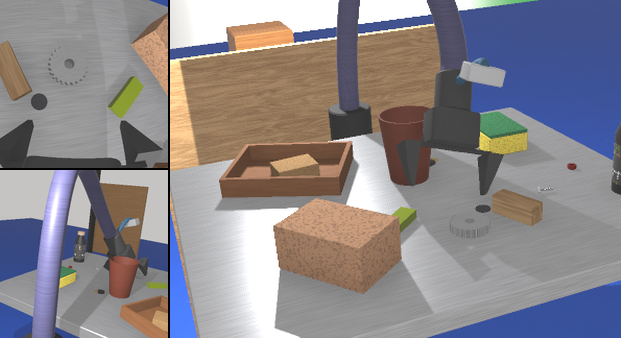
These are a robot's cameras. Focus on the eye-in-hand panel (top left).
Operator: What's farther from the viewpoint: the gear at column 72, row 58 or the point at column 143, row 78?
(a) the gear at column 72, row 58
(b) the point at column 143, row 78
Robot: (b) the point at column 143, row 78
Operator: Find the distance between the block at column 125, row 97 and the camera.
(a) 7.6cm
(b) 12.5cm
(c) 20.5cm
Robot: (c) 20.5cm
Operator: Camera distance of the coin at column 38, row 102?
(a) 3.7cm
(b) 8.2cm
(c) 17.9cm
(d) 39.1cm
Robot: (c) 17.9cm
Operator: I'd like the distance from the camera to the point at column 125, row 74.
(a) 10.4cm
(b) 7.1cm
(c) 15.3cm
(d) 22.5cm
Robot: (d) 22.5cm
